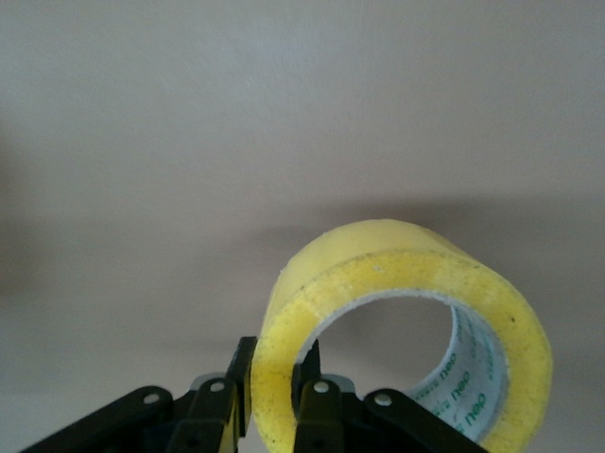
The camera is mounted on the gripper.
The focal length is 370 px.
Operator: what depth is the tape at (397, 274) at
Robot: The depth is 12.4 cm.
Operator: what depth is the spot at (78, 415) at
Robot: The depth is 29.9 cm.
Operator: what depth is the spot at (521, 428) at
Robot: The depth is 13.6 cm.
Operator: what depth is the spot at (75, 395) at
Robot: The depth is 29.5 cm.
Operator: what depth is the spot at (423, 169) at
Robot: The depth is 22.1 cm.
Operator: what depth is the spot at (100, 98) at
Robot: The depth is 23.3 cm.
